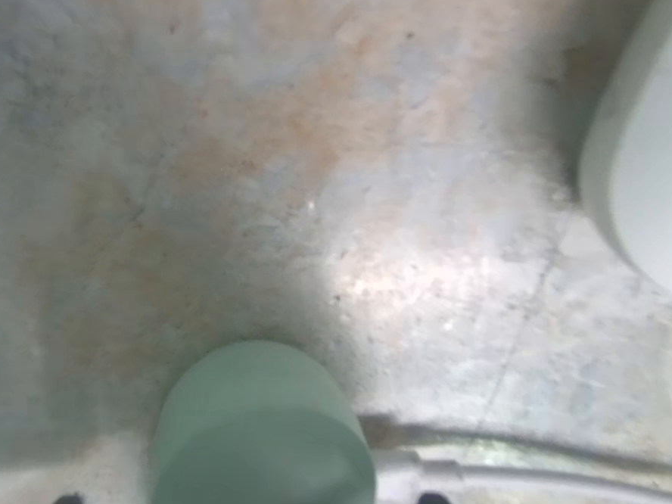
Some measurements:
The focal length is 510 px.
* **Euclidean point (249,250)–the mint green headset case at (255,430):** 31 mm
* **depth margin point (586,350) over point (249,250):** 32 mm
* **estimated depth of the mint green headset case at (255,430):** 84 mm
* **point (499,320) distance from lens:** 119 mm
